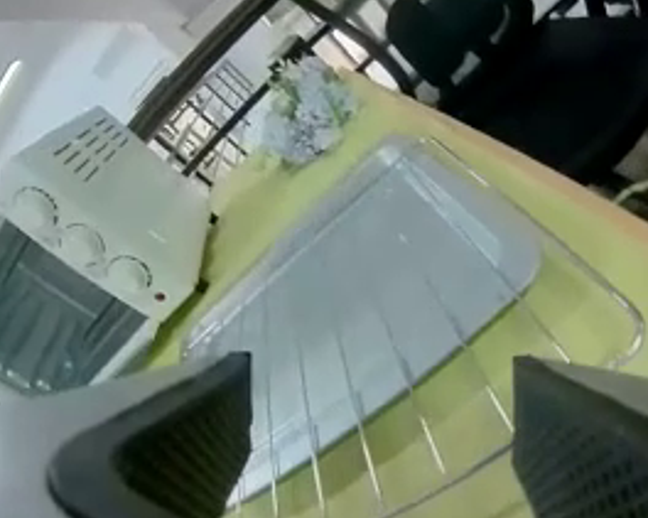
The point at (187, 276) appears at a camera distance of 46 cm.
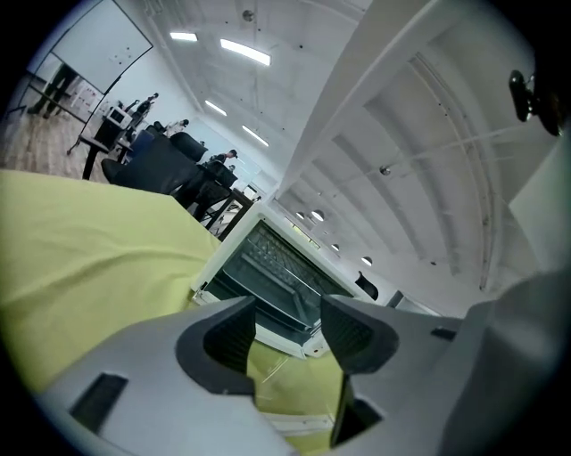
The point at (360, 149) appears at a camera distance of 261 cm.
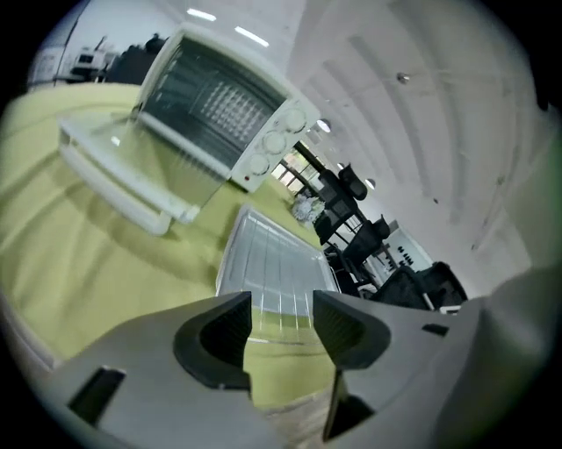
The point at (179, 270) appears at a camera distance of 13 cm.
